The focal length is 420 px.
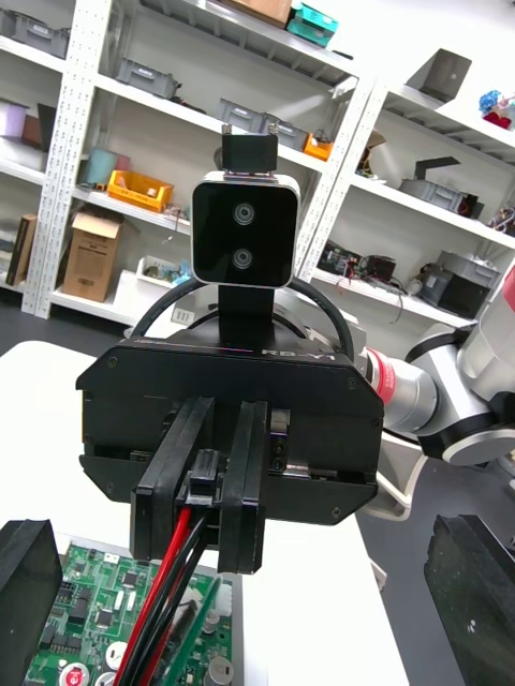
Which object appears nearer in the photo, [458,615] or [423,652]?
[458,615]

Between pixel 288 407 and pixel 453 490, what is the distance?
2.489 metres

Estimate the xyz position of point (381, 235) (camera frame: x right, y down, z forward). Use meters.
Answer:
(0.833, -0.697, 2.747)

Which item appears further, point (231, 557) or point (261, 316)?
point (261, 316)

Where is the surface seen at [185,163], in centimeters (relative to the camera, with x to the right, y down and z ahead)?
(-41.6, -107.9, 253.5)

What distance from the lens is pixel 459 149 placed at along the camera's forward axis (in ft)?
8.173

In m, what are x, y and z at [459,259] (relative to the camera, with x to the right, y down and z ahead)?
(1.233, -0.490, 2.508)

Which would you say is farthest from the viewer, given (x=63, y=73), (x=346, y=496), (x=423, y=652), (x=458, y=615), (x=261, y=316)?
(x=63, y=73)

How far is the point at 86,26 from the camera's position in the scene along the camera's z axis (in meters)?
1.959

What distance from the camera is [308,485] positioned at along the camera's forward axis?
0.162 m

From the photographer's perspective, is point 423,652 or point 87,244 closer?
point 423,652

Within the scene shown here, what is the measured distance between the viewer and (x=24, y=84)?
7.424 ft

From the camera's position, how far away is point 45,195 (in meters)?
2.224

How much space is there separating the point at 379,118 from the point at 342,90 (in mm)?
322

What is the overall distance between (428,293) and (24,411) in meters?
2.500

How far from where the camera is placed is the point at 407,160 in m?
2.497

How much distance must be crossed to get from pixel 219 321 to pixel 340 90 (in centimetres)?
248.3

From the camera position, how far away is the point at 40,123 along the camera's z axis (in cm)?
223.1

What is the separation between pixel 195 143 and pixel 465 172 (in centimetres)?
163.6

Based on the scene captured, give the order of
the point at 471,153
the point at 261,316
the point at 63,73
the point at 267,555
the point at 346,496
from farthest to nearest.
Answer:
1. the point at 471,153
2. the point at 63,73
3. the point at 267,555
4. the point at 261,316
5. the point at 346,496

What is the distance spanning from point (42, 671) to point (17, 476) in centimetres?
36.7

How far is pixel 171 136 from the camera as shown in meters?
2.479

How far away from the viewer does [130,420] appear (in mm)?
170
